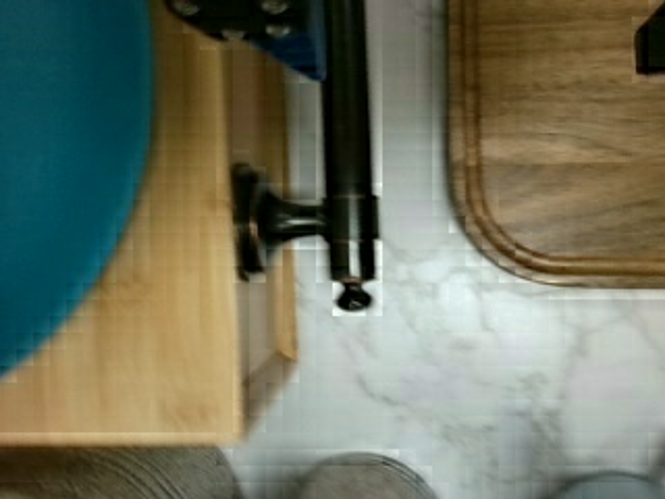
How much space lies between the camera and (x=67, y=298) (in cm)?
22.3

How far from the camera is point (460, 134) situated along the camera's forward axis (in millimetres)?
337

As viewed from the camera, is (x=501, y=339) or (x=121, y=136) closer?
(x=121, y=136)

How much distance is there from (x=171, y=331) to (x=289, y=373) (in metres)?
0.111

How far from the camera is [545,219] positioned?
0.334m

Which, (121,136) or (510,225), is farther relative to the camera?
(510,225)

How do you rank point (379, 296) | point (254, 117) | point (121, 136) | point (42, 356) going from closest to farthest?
point (121, 136) → point (42, 356) → point (254, 117) → point (379, 296)

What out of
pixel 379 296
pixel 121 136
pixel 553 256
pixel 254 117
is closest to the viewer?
pixel 121 136

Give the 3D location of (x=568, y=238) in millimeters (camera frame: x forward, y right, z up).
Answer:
(332, 123, 6)

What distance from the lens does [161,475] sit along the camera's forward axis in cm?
31.4

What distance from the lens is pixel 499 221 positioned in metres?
0.336

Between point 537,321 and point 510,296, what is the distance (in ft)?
0.065

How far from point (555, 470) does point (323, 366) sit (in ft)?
0.462

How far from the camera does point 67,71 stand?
234 mm

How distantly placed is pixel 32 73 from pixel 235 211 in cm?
8.8

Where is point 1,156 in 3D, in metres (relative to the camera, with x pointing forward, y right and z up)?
(0.240, -0.122, 0.034)

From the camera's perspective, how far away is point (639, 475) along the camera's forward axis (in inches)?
13.70

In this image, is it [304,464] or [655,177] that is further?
[304,464]

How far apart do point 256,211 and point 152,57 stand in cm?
7.1

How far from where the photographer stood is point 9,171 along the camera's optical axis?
240mm

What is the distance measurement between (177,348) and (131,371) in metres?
0.020

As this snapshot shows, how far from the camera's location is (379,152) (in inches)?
14.05

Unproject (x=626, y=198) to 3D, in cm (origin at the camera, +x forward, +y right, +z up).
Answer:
(32.8, 15.2, 2.6)
